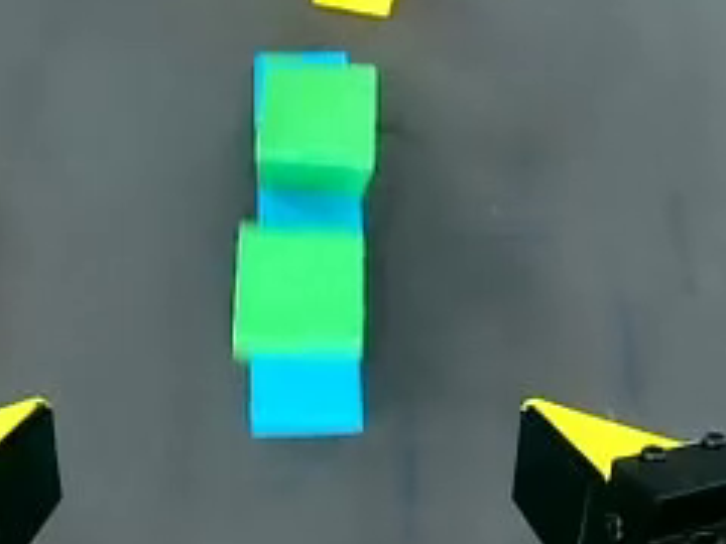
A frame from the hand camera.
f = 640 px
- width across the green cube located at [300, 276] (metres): 0.029
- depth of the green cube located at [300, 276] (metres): 0.149
